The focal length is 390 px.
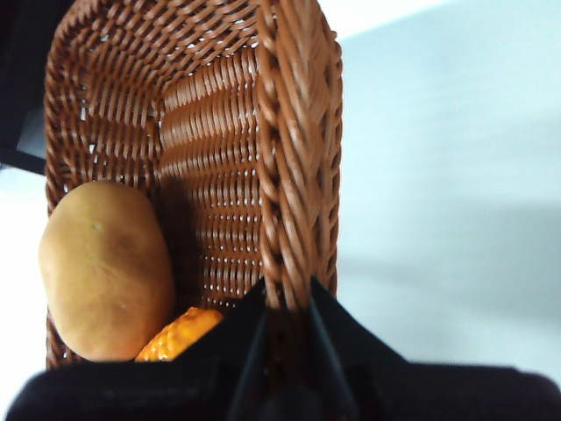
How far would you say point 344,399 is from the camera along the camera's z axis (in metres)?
0.077

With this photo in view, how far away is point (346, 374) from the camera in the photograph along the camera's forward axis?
0.076 m

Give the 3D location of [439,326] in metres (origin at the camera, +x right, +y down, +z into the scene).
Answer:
(0.096, 0.074, 0.252)

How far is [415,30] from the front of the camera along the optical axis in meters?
0.321

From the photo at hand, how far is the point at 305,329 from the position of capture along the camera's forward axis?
0.109 meters

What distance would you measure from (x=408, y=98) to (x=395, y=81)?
0.072 ft

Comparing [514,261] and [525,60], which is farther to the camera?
[525,60]

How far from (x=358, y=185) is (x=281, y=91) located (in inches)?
8.42

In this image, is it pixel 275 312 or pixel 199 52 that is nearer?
pixel 275 312

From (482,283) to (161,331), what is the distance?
188 mm

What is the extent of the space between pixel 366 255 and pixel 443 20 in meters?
0.192

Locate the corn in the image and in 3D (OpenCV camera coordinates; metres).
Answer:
(181, 332), at (-0.049, 0.057, 0.182)

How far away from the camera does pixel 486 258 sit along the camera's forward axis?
0.807ft

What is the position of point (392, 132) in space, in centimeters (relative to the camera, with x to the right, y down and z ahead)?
(8.2, -6.0, 30.9)

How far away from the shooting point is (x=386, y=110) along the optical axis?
31.8cm

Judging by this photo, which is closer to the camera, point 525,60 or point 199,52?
point 199,52

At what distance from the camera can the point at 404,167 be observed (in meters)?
0.295

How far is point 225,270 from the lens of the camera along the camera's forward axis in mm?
208
